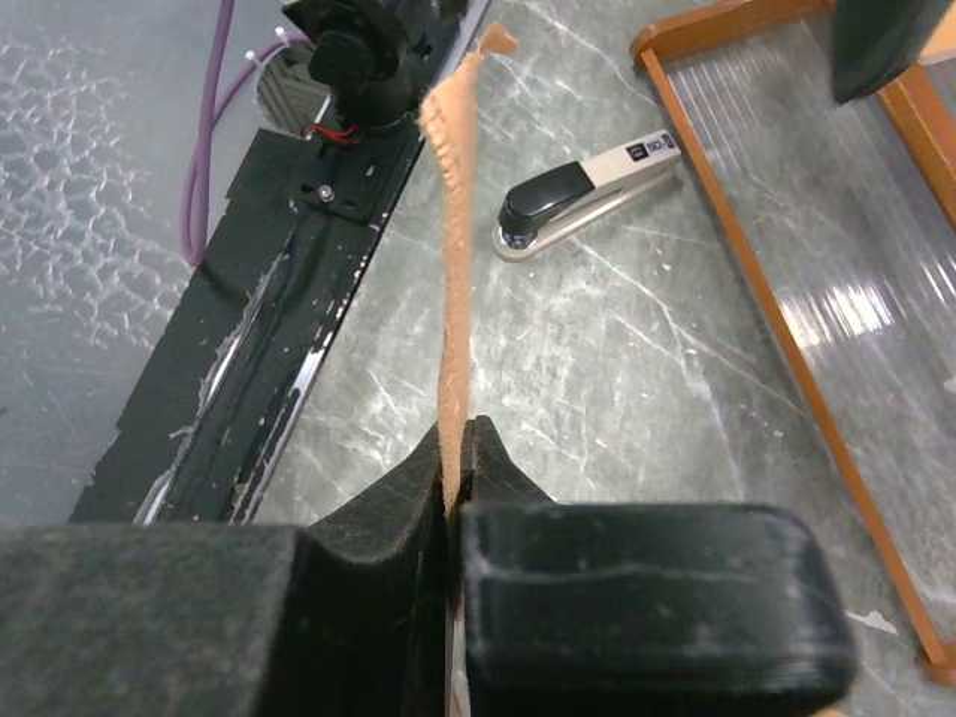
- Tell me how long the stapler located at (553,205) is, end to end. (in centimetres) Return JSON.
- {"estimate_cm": 15.0}
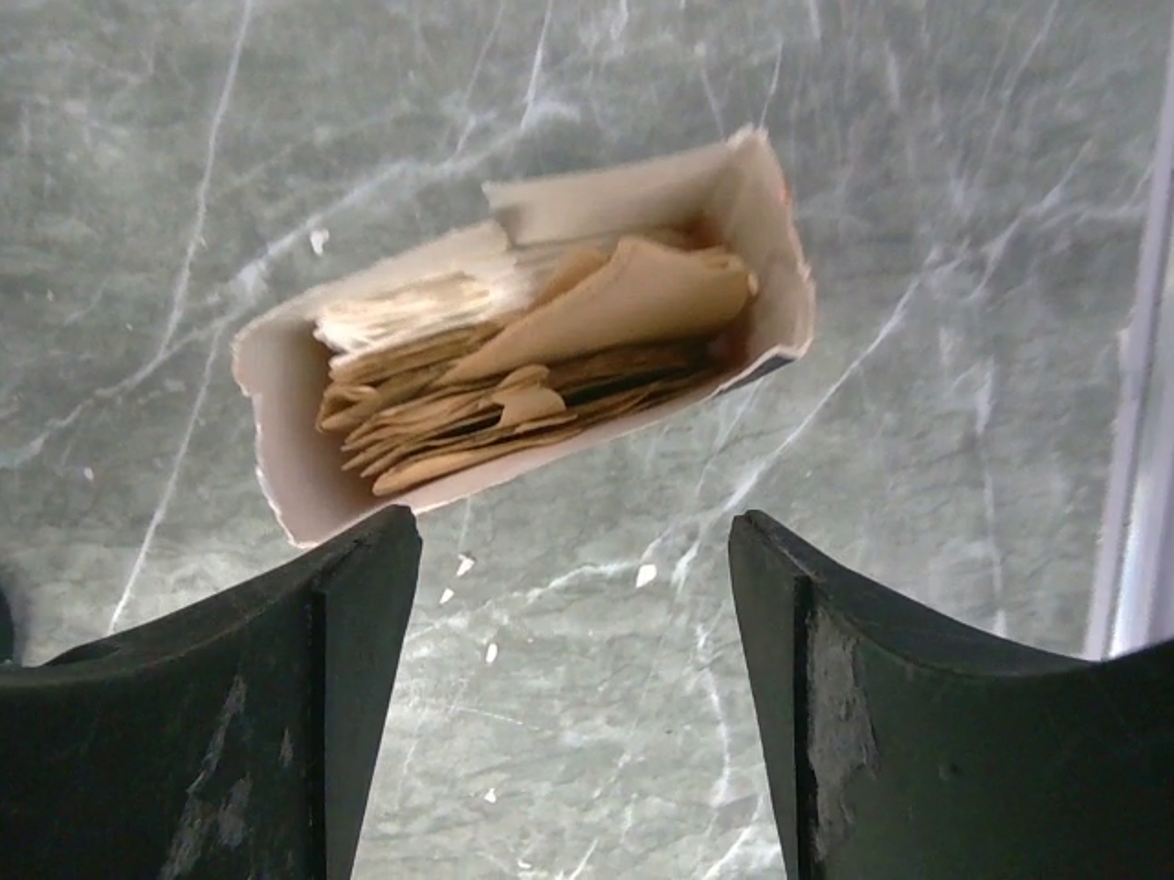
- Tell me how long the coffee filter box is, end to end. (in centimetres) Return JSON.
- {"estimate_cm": 14.1}
